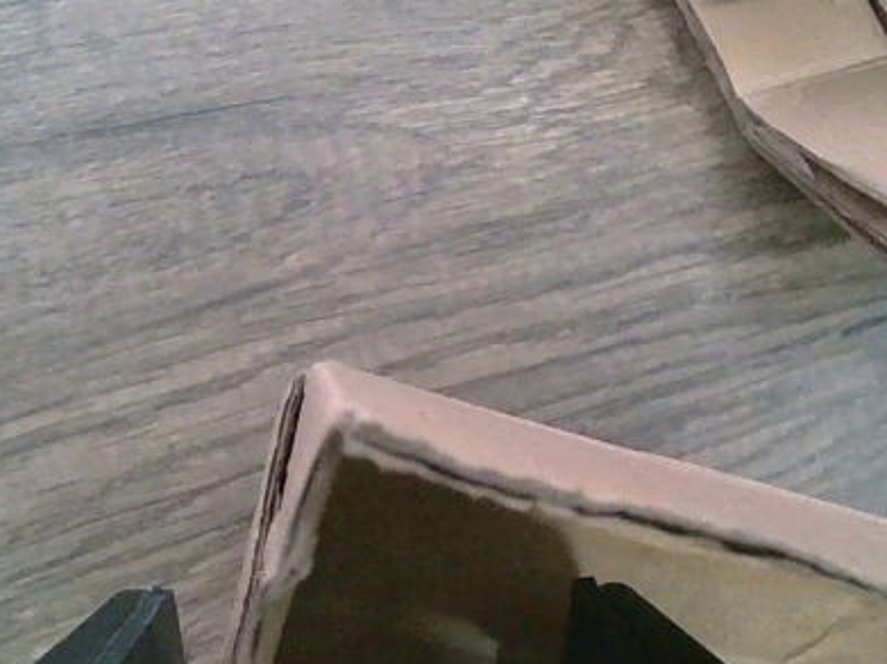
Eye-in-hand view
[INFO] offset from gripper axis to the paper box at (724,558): right: 4 centimeters and up: 1 centimeter
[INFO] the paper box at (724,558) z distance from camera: 9 centimeters
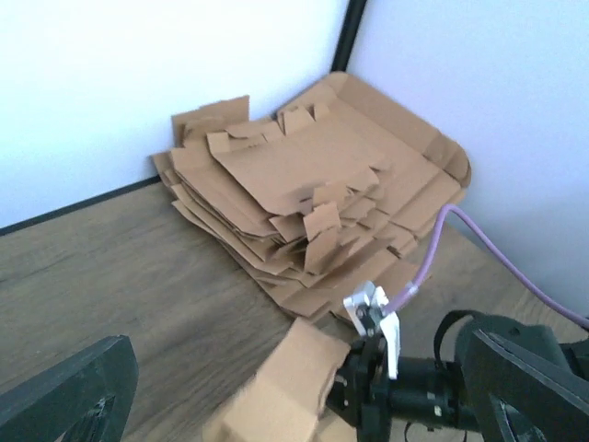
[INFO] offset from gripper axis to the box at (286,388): left: 1 centimeter and down: 15 centimeters
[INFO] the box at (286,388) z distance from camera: 27 centimeters
